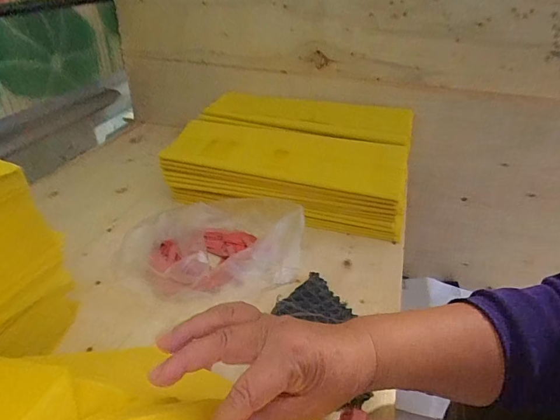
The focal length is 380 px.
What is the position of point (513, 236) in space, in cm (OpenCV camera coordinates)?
(49.5, 5.6, 81.2)

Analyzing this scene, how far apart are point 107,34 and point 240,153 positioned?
46.8 centimetres

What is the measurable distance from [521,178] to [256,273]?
0.601m

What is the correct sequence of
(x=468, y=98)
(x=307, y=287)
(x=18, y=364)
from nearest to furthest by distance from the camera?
1. (x=18, y=364)
2. (x=307, y=287)
3. (x=468, y=98)

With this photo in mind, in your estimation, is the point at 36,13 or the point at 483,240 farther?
the point at 483,240

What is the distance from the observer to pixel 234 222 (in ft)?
1.839

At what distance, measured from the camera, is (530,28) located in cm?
63.9

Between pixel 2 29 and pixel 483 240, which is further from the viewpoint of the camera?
pixel 483 240

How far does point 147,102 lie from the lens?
3.039 ft

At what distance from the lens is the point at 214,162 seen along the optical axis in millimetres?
575

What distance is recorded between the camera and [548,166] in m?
0.734

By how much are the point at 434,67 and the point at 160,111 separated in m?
0.625

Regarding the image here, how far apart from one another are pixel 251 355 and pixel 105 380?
0.428ft

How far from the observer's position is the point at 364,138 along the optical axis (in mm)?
624

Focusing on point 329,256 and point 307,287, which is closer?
point 307,287

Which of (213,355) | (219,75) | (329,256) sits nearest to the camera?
(213,355)

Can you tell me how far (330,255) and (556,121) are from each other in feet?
1.685

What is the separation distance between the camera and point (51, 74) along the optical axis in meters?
0.688

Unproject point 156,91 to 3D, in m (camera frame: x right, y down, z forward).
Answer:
(-0.291, -0.279, 0.905)

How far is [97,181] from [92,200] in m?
0.056

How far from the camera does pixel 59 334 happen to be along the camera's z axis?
1.380ft

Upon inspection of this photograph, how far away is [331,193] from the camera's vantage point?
21.50 inches

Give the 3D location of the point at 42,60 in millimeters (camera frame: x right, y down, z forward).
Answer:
(-411, -259, 662)
